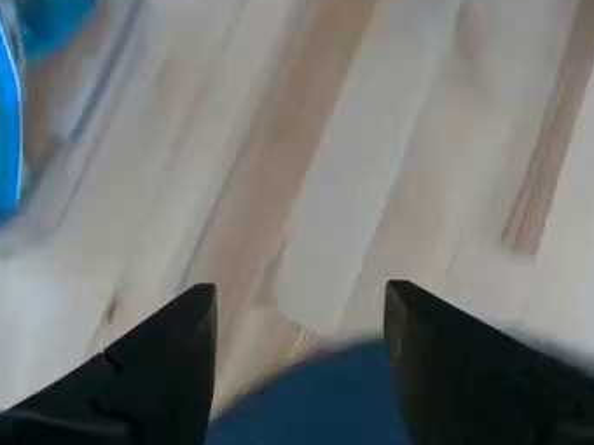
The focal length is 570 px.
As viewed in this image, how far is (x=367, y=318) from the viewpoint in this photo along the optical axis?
285 mm

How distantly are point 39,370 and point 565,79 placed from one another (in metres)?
0.32

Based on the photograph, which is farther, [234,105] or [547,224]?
[547,224]

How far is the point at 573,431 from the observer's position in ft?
0.19

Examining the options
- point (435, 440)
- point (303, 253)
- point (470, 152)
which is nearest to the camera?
point (435, 440)

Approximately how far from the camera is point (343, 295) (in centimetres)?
28.4

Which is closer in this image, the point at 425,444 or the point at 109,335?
the point at 425,444

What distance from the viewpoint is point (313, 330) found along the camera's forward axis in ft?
0.91

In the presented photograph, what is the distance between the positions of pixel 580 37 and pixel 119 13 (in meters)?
0.27

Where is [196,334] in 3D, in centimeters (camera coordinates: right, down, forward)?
(-1.5, 1.6, 8.2)

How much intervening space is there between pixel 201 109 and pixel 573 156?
0.21 m

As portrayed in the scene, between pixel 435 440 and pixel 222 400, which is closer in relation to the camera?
pixel 435 440

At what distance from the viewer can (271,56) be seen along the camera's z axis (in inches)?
11.54

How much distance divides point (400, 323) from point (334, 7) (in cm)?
24.8

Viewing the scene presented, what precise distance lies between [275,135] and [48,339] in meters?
0.15

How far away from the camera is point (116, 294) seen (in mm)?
257

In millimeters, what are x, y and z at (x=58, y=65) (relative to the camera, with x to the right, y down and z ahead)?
(-116, -76, 265)

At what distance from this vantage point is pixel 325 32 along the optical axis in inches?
11.93

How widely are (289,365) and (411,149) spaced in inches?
5.09

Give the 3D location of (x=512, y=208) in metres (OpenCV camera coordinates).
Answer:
(0.116, -0.008, 0.314)

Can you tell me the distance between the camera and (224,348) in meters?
0.27

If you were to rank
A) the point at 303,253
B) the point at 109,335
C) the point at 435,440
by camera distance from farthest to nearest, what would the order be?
the point at 303,253
the point at 109,335
the point at 435,440

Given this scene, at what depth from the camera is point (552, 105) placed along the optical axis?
0.33m
